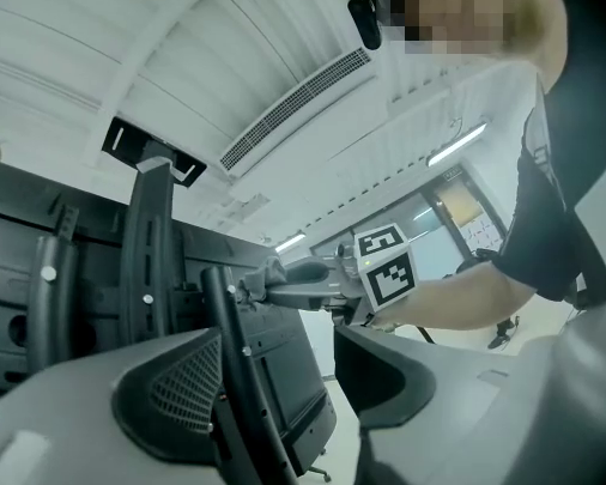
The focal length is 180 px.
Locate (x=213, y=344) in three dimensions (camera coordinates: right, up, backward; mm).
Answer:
(-41, -49, -73)

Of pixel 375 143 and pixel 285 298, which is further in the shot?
pixel 375 143

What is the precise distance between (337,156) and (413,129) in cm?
135.6

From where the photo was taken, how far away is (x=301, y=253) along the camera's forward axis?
13.149 feet

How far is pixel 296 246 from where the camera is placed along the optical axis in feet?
13.331

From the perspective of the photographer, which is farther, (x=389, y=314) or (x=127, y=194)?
(x=127, y=194)

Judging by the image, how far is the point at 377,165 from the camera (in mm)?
2639

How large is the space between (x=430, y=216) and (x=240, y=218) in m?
3.382

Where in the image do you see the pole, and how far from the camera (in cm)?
(246,407), 18.1 cm

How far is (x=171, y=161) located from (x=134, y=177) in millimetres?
1544

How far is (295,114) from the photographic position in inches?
44.74

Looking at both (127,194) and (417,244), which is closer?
(127,194)

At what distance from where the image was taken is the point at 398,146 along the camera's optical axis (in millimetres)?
2361

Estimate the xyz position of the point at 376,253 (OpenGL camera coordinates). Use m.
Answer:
(0.084, -0.012, -0.202)

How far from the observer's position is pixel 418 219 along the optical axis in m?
3.243

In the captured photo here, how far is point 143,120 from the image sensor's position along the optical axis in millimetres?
877

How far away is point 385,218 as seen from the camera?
352.8cm

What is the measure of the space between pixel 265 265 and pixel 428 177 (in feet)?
13.149
